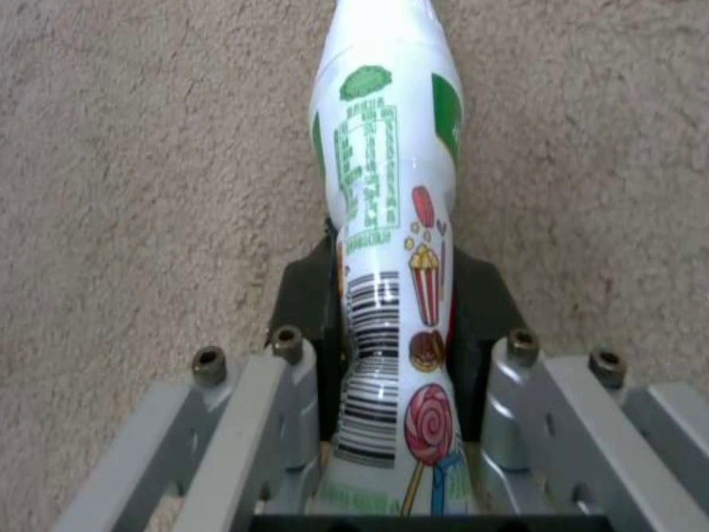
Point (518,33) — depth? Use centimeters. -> 14.5
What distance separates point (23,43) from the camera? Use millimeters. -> 209
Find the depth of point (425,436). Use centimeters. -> 8.7
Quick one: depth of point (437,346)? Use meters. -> 0.094
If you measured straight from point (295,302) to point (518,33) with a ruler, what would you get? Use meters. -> 0.115
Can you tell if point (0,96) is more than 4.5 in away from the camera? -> yep
